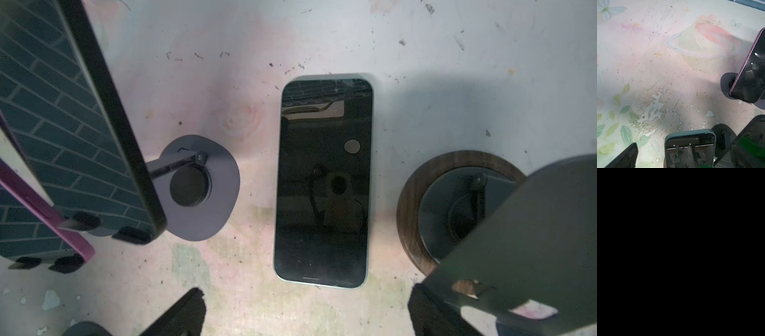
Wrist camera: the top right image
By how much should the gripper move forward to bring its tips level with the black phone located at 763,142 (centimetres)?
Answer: 2.9 cm
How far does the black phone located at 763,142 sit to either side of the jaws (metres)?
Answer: right: 0.119 m
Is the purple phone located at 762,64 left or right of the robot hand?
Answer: right
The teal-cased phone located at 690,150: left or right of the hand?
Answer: right
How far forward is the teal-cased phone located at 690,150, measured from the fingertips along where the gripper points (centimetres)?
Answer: 2.6 cm
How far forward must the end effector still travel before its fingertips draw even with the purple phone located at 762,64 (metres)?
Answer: 0.143 m
